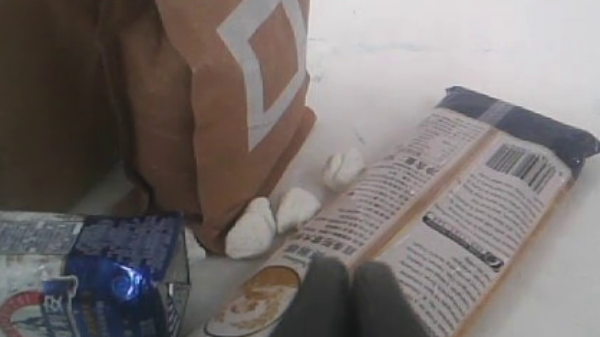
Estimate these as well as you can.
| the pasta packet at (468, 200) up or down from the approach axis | down |
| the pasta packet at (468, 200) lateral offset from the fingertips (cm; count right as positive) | 6.1 |
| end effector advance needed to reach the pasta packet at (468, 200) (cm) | 21.5 |
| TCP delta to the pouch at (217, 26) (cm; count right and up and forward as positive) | [-5.3, 0.7, 19.2] |
